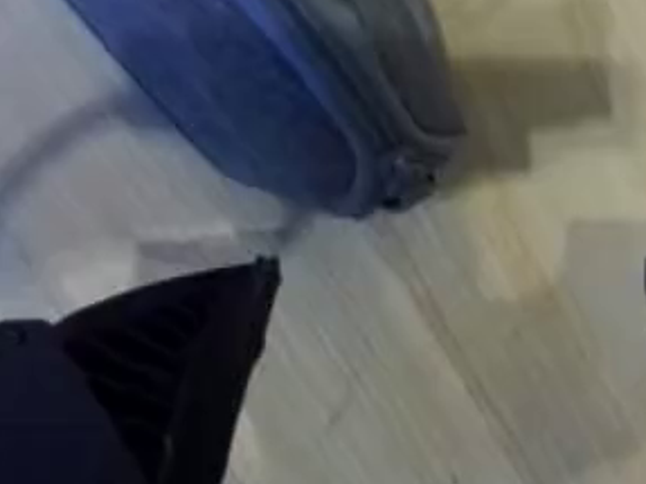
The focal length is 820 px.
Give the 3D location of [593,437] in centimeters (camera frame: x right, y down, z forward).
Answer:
(10.3, 7.6, 30.7)

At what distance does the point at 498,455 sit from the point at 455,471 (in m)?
0.02

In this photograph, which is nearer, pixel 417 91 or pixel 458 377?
pixel 417 91

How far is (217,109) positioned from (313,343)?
105mm

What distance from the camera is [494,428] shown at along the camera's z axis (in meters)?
0.30

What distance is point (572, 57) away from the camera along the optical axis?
0.884 feet

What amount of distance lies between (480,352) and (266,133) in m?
0.13

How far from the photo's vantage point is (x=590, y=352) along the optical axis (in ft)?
0.98

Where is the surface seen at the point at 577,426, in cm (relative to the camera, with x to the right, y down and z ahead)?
(9.7, 7.1, 30.5)

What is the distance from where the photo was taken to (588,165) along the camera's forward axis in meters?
0.28

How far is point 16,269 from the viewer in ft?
0.91

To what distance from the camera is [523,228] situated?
0.931 feet

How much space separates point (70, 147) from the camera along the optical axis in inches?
10.53

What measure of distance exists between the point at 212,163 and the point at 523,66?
10.8cm

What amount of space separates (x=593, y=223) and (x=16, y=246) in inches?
7.49

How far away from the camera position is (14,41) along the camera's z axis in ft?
0.85

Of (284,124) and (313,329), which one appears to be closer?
(284,124)

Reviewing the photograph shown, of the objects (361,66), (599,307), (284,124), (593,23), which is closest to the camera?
(361,66)

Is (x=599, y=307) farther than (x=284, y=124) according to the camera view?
Yes

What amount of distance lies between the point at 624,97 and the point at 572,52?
0.082 feet

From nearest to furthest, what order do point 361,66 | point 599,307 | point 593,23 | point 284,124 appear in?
point 361,66, point 284,124, point 593,23, point 599,307

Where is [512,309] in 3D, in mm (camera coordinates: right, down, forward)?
(68, 24, 291)

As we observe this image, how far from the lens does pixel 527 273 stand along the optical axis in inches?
11.34
